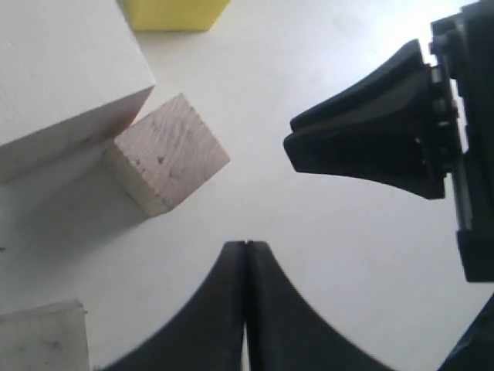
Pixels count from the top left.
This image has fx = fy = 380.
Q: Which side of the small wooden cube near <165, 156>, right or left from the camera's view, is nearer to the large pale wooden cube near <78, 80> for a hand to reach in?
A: left
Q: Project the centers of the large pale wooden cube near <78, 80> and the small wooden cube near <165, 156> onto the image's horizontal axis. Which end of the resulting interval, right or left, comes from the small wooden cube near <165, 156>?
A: right
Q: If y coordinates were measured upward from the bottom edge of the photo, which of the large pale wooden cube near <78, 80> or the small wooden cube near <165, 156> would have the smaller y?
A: the small wooden cube
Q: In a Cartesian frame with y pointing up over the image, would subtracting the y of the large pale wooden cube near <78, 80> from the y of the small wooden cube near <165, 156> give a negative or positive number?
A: negative
